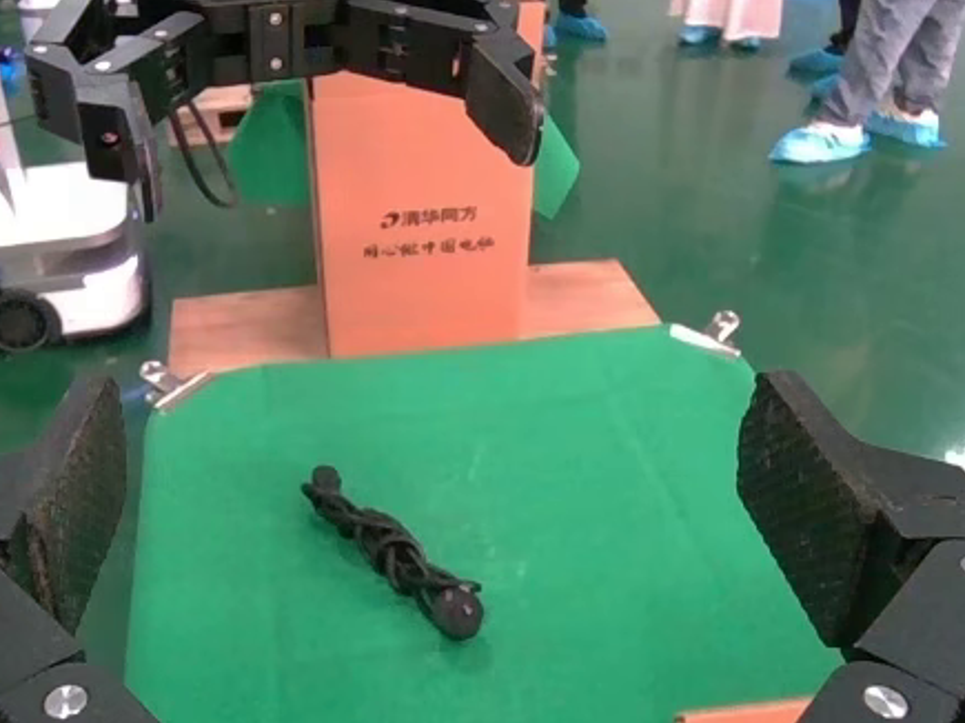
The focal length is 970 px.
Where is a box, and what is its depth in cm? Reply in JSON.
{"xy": [420, 191], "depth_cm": 177.3}
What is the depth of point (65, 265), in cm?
217.2
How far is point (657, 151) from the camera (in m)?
3.158
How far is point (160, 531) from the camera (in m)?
0.791
